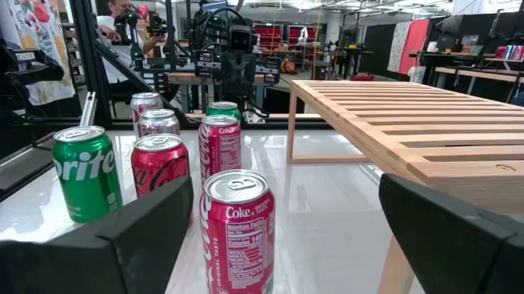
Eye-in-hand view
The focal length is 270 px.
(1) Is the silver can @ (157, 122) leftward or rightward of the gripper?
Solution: left
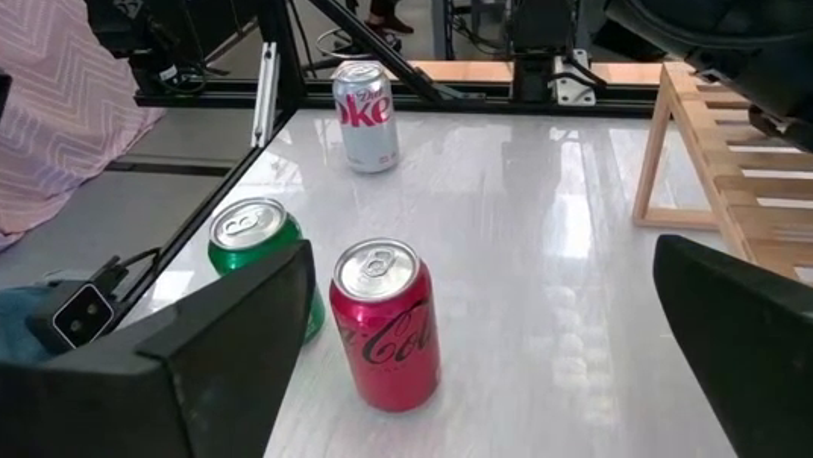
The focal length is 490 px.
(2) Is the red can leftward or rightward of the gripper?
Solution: left
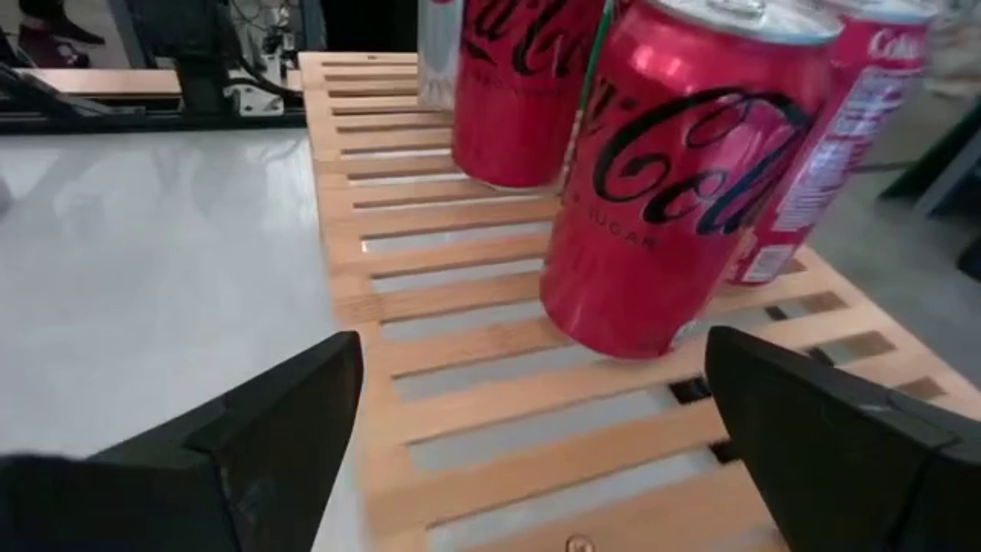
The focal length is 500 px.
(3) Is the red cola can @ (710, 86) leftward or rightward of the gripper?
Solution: right
